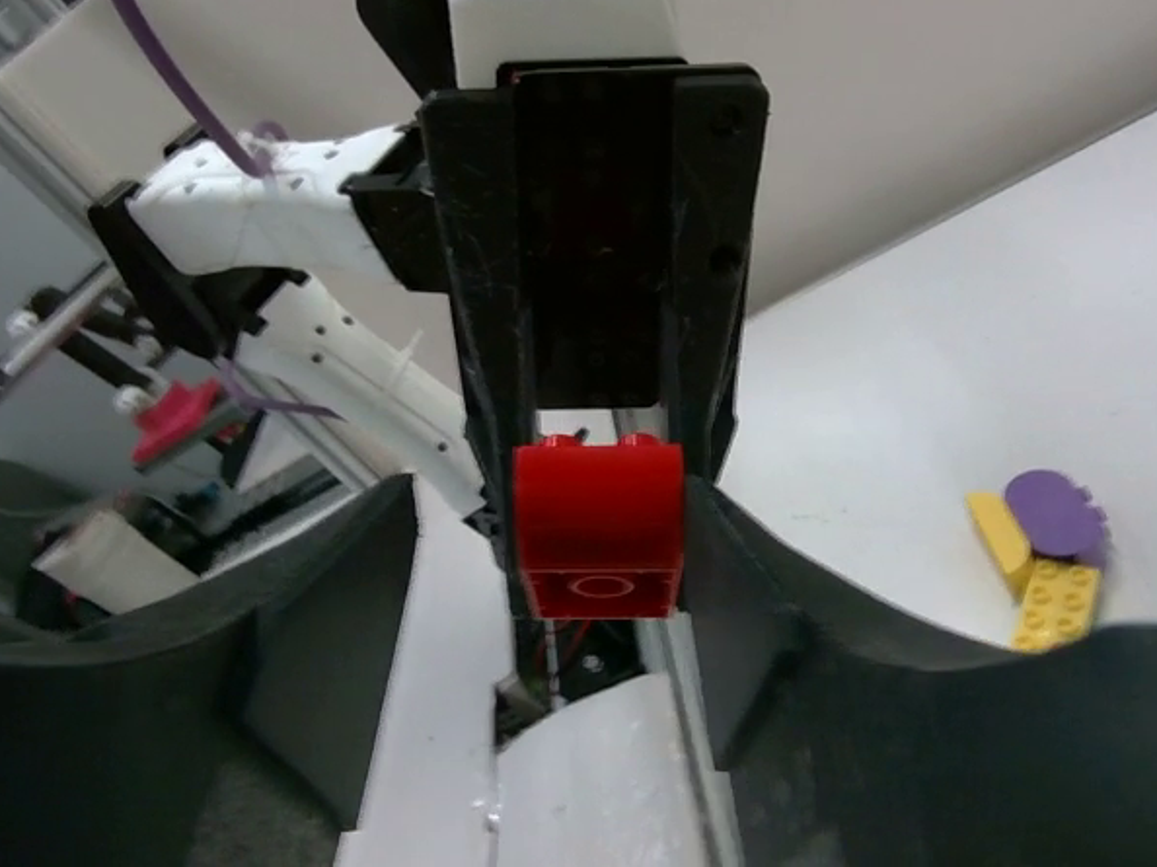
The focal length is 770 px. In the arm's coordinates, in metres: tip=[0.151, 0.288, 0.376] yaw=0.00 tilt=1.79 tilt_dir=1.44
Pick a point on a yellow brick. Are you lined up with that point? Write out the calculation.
Yellow brick: at (1058, 603)
Where the gripper would land if lowered straight down: (546, 492)
Error right in the picture ≈ 0.122 m
Error up in the picture ≈ 0.163 m, ignoring height (the point only appears below the landing spot because of the viewpoint)
Picture right, in the arm's axes = (cos(yaw), sin(yaw)) = (cos(0.00), sin(0.00)) = (1.000, 0.000)
Picture up, in the arm's axes = (-sin(yaw), cos(yaw)) = (0.000, 1.000)
Move = error right * picture right + error up * picture up = 0.122 * (1.000, 0.000) + 0.163 * (0.000, 1.000) = (0.122, 0.163) m
Goal = tip + move = (0.151, 0.288) + (0.122, 0.163) = (0.273, 0.451) m
Length of the move = sqrt(0.122^2 + 0.163^2) = 0.204 m
Lined up (within 0.02 m)? 0.204 >= 0.02, so no
